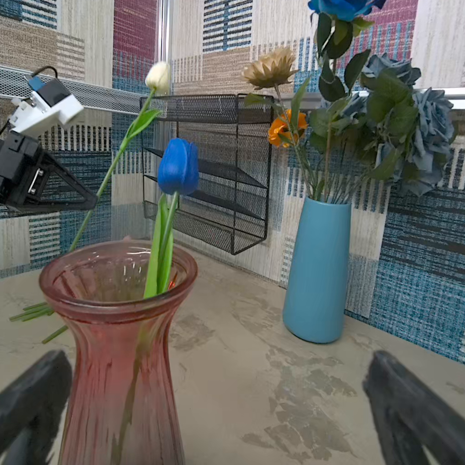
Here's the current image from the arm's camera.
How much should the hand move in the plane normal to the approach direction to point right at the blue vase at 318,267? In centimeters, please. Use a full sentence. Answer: To line the gripper up with the blue vase at 318,267 in its own frame, it should move 16.2 cm to the right and 22.1 cm down.
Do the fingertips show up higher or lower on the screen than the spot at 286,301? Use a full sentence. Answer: In the picture, the fingertips appear lower than the spot at 286,301.
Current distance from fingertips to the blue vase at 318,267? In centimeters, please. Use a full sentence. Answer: The Euclidean distance from the gripper fingertips to the blue vase at 318,267 is 42.0 cm.
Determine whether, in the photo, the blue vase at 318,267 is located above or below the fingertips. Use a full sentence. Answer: In the photo, the blue vase at 318,267 is above the fingertips.
